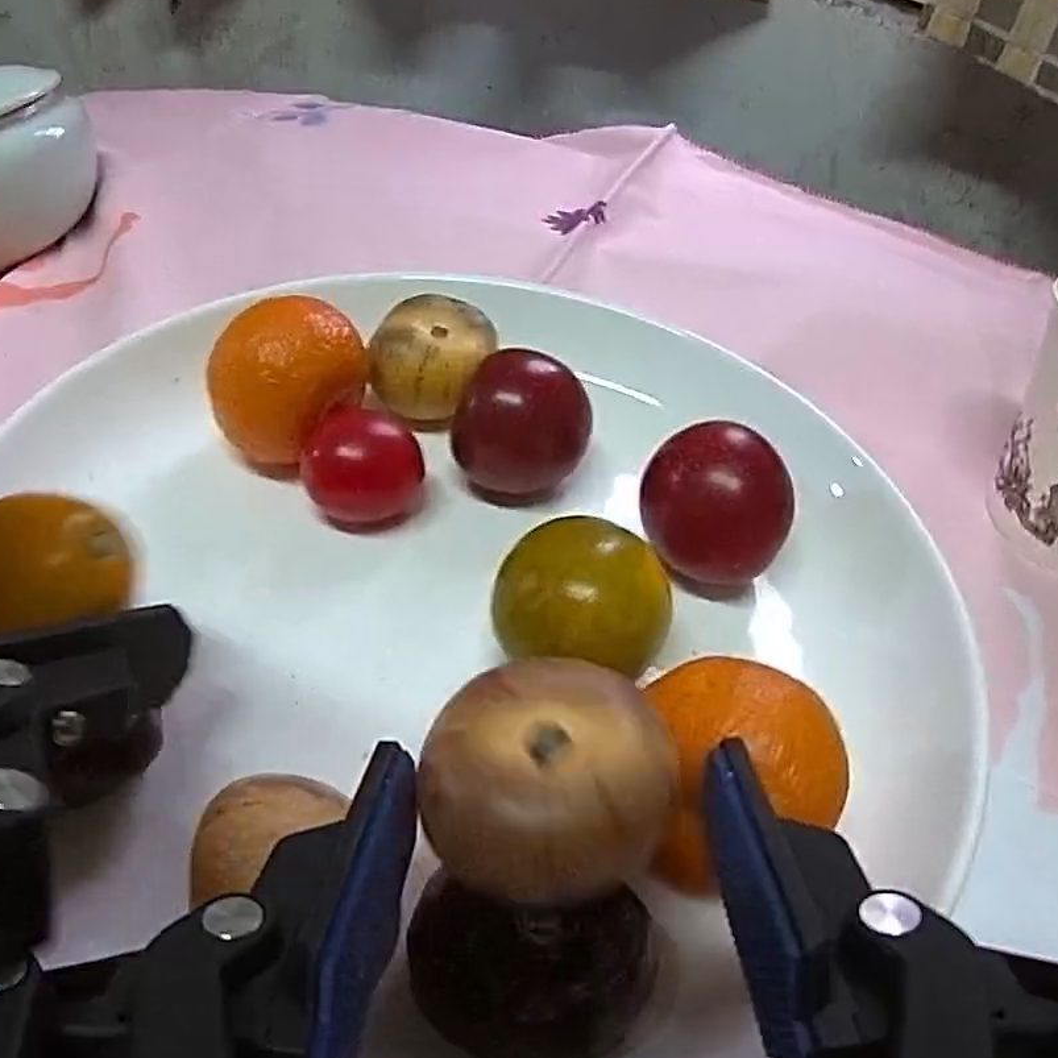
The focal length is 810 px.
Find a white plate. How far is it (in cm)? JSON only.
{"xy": [334, 644], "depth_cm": 18.6}
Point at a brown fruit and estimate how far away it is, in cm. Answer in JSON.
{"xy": [546, 770], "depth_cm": 10.0}
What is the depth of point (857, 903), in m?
0.08
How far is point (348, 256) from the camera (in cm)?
30.6
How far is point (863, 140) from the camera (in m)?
0.75
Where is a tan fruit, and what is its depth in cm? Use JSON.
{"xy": [428, 341], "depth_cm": 22.8}
